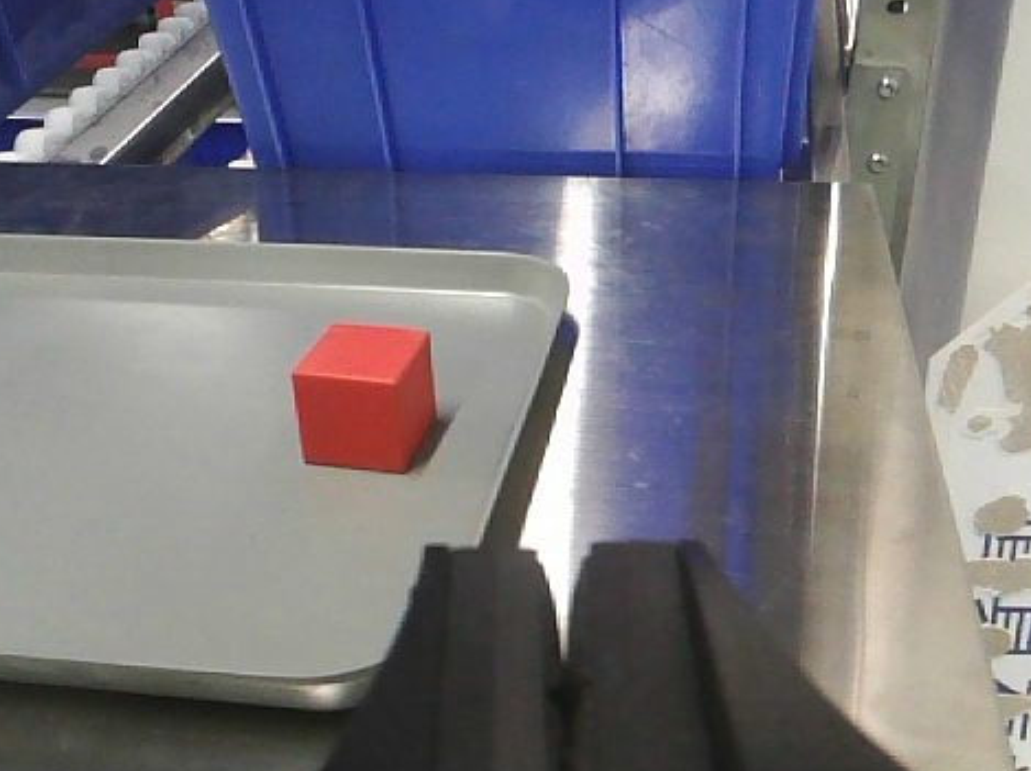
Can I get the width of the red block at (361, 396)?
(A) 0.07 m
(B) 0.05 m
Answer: (B) 0.05 m
